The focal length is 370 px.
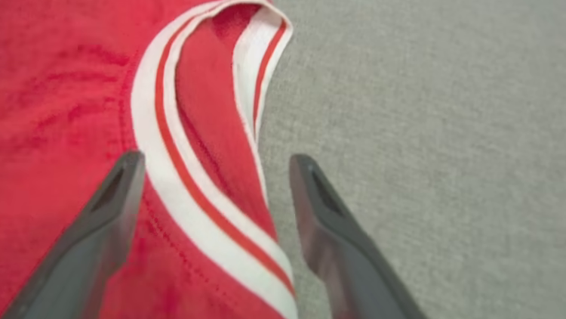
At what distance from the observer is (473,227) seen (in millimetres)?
146

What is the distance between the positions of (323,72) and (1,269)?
14.4 cm

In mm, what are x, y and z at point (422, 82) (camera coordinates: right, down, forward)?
(64, -37, 182)

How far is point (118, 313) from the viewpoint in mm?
94

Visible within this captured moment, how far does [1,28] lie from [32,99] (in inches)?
0.97

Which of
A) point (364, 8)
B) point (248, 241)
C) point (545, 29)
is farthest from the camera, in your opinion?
point (545, 29)

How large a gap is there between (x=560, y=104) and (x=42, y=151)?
0.228 meters

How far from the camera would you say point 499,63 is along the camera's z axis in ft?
0.668

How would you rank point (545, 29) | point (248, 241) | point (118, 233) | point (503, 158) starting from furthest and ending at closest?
point (545, 29), point (503, 158), point (248, 241), point (118, 233)

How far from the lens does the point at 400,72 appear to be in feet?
0.598

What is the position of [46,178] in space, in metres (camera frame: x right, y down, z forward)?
(-0.074, 0.006, 0.105)

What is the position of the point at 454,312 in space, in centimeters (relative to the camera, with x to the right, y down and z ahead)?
(5.4, 4.9, 12.9)

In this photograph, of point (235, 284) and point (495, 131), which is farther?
point (495, 131)

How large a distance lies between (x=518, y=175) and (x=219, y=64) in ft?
0.421

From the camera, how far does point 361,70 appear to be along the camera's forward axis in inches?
6.99

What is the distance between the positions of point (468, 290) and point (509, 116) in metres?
0.089

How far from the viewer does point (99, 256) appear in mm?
68

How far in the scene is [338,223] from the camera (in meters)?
0.085

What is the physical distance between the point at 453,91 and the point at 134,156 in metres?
0.151

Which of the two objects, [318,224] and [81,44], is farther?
[81,44]

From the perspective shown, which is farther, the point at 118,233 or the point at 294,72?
the point at 294,72

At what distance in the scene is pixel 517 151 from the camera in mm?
171

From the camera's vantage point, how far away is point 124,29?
5.35 inches
